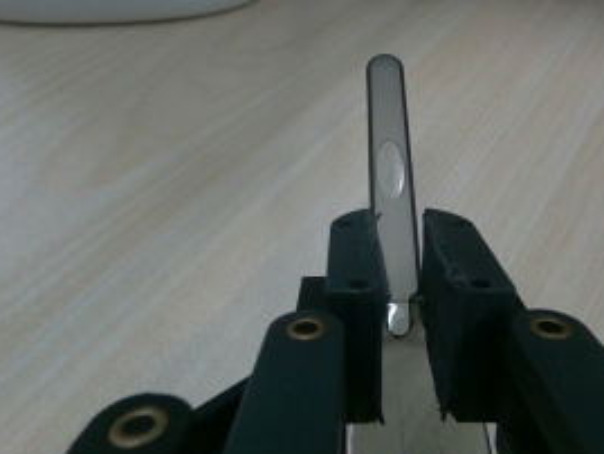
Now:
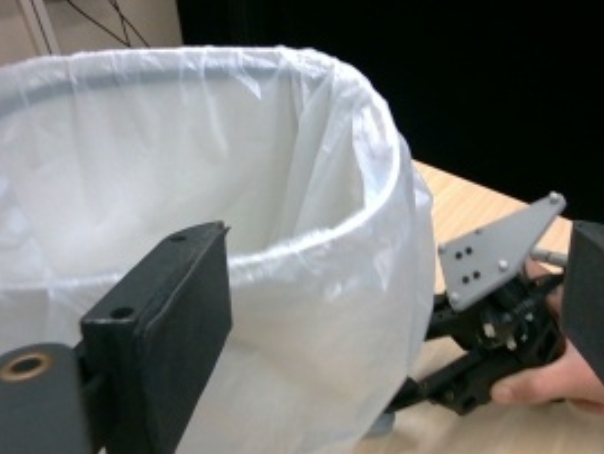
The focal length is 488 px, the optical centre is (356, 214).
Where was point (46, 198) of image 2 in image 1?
out of view
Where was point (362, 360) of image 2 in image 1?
out of view
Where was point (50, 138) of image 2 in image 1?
out of view
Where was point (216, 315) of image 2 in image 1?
on the gripper
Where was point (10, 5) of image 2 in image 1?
out of view
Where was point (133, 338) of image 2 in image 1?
on the gripper
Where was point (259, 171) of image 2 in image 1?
out of view
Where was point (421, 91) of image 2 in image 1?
out of view
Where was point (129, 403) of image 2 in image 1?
on the gripper
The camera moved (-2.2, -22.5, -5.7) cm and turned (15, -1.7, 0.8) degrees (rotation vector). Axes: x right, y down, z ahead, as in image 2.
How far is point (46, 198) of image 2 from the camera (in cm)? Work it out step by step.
Match in image 1: out of view, so can't triangulate
Depth by eye ≈ 28.2 cm
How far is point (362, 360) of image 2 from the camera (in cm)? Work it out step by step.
Match in image 1: out of view, so can't triangulate
Depth by eye ≈ 19.7 cm
